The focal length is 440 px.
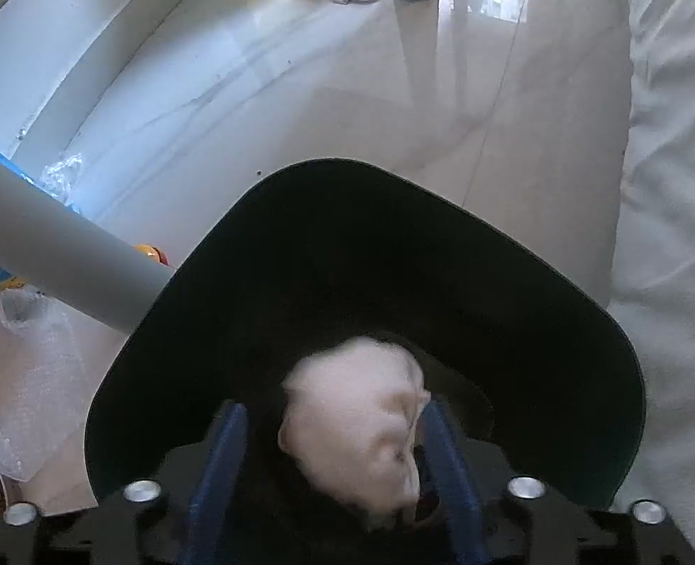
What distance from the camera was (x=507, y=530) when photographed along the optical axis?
2.54 inches

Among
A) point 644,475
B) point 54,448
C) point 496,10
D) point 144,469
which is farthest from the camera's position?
point 496,10

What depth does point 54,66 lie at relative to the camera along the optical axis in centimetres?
58.7

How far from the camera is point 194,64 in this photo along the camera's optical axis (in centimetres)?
66.5

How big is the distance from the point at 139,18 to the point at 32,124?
12.18 inches

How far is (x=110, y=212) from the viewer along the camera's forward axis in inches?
23.13

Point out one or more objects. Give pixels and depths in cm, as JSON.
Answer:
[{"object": "open black bin", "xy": [568, 326], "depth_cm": 17.9}]

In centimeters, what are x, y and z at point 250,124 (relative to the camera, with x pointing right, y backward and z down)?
(-14.0, -59.1, -22.9)

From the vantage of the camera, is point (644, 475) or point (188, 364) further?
point (188, 364)

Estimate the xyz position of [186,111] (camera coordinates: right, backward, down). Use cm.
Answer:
(-25.6, -62.7, -27.6)

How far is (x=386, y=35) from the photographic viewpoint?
1.999 ft

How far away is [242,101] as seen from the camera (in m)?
0.609

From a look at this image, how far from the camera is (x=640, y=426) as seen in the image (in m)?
0.140

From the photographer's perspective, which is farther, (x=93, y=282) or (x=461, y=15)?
(x=461, y=15)

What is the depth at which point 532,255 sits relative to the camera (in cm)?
17.4

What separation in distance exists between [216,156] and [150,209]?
0.400ft

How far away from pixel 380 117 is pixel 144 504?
56.2 cm

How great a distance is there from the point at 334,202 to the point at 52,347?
21.14 inches
